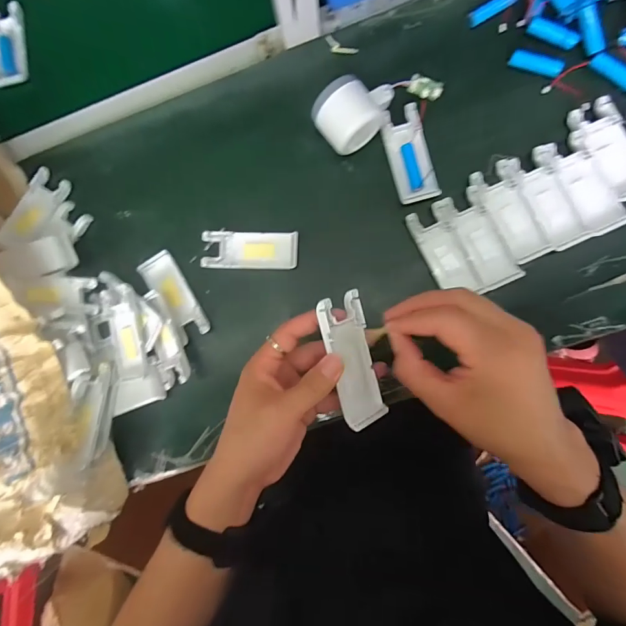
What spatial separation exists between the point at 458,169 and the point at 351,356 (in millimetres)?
245

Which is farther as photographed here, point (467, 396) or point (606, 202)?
point (606, 202)

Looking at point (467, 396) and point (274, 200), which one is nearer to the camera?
point (467, 396)

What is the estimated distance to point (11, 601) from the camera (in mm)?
1177

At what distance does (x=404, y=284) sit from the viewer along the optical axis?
0.420 m

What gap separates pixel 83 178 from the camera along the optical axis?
0.445 m

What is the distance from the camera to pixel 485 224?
15.79 inches

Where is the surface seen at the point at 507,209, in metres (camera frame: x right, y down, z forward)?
(0.202, -0.108, 0.402)

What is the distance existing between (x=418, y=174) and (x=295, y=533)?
36.4 centimetres

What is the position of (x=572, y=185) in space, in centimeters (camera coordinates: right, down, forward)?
(26.7, -13.2, 39.8)

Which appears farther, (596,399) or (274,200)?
(596,399)

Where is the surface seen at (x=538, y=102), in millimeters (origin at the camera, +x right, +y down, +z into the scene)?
(241, -226, 409)

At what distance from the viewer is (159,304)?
1.384 feet

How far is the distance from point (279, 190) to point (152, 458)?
0.336 metres

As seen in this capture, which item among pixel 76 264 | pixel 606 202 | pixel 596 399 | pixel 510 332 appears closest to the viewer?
pixel 510 332

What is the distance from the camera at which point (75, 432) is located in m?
0.394

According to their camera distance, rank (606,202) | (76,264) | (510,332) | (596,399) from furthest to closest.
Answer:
(596,399)
(76,264)
(606,202)
(510,332)

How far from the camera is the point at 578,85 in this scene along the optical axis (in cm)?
40.4

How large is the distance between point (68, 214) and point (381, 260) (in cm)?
37.7

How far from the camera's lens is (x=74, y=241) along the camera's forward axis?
17.35 inches

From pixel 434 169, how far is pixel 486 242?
0.094 meters

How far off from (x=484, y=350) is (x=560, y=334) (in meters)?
0.219

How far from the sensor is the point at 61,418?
389 mm
